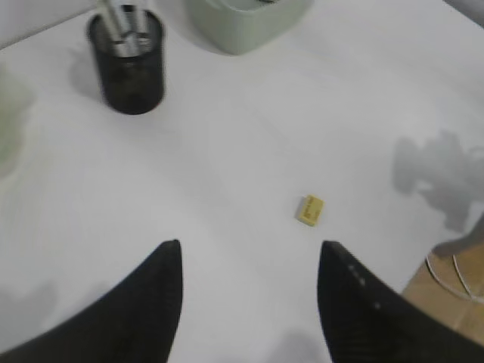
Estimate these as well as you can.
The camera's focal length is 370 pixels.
Hooking the pen holder seen at (131,79) and towing it leftward across the picture would take it which way, away from the centre or toward the centre? Answer: away from the centre
If this photo were flipped top-to-bottom, on which side would the pen holder seen at (131,79) appear, right or left? Answer: left
